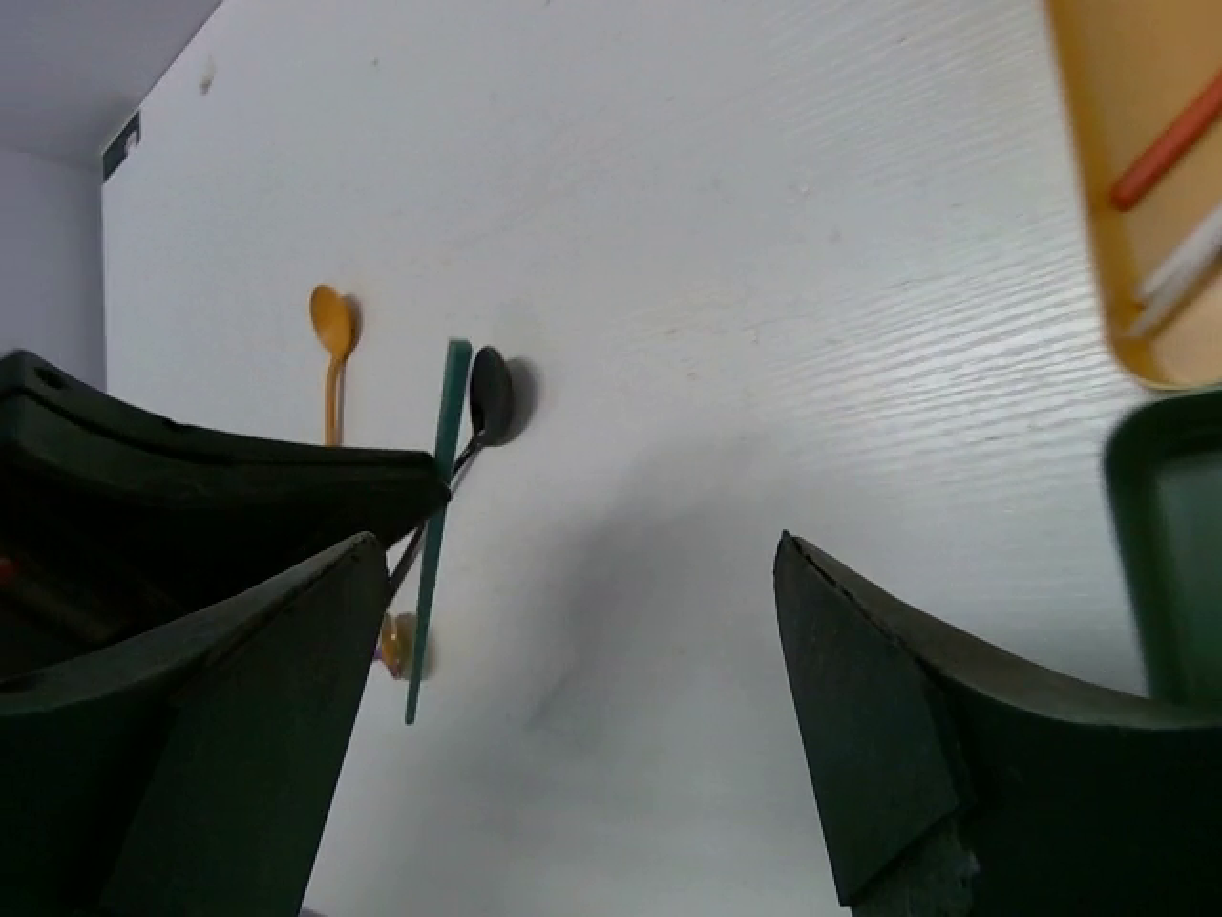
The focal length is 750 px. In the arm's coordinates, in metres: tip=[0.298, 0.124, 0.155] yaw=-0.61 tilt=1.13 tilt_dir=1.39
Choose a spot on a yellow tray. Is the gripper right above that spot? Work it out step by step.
Yellow tray: pixel (1098, 211)
Going straight down, the gripper lands at: (873, 545)
Gap right in the image ≈ 0.071 m
Gap up in the image ≈ 0.099 m
Image right, in the arm's axes = (cos(yaw), sin(yaw)) = (cos(-0.61), sin(-0.61)) = (0.820, -0.573)
Image up, in the arm's axes = (-sin(yaw), cos(yaw)) = (0.573, 0.820)
Move = gap right * image right + gap up * image up = 0.071 * (0.820, -0.573) + 0.099 * (0.573, 0.820) = (0.115, 0.040) m
New position = tip + move = (0.298, 0.124) + (0.115, 0.040) = (0.413, 0.164) m
Distance to move = sqrt(0.115^2 + 0.040^2) = 0.122 m
Lined up (within 0.02 m)? 0.122 >= 0.02, so no
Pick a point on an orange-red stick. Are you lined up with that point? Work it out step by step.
Orange-red stick: pixel (1165, 144)
Going straight down, the gripper lands at: (873, 545)
Gap right in the image ≈ 0.087 m
Gap up in the image ≈ 0.112 m
Image right, in the arm's axes = (cos(yaw), sin(yaw)) = (cos(-0.61), sin(-0.61)) = (0.820, -0.573)
Image up, in the arm's axes = (-sin(yaw), cos(yaw)) = (0.573, 0.820)
Move = gap right * image right + gap up * image up = 0.087 * (0.820, -0.573) + 0.112 * (0.573, 0.820) = (0.136, 0.042) m
New position = tip + move = (0.298, 0.124) + (0.136, 0.042) = (0.434, 0.166) m
Distance to move = sqrt(0.136^2 + 0.042^2) = 0.142 m
Lined up (within 0.02 m)? 0.142 >= 0.02, so no
